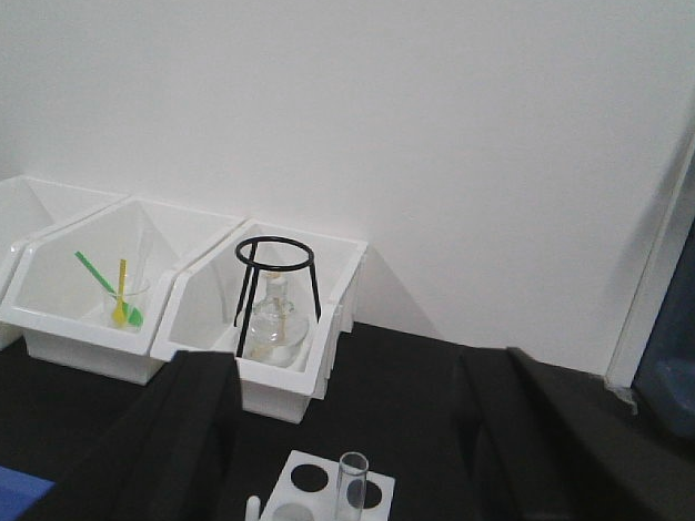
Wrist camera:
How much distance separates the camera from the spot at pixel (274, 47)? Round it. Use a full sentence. Relative to the camera, the spot at pixel (274, 47) sits at a depth of 24 inches.
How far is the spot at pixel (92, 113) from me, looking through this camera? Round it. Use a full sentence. The spot at pixel (92, 113) lies at roughly 27 inches from the camera.
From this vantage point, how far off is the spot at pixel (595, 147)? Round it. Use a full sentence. The scene depth at the spot at pixel (595, 147) is 23 inches.
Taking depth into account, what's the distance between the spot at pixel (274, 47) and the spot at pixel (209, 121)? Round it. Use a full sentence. distance from the spot at pixel (274, 47) to the spot at pixel (209, 121) is roughly 5 inches
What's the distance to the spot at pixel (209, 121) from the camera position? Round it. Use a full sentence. Along the camera's viewing axis, the spot at pixel (209, 121) is 26 inches out.
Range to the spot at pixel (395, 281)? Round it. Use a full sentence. Measured from the camera, the spot at pixel (395, 281) is 27 inches away.
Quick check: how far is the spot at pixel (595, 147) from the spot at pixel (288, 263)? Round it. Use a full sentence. The 3D distance between the spot at pixel (595, 147) and the spot at pixel (288, 263) comes to 14 inches.
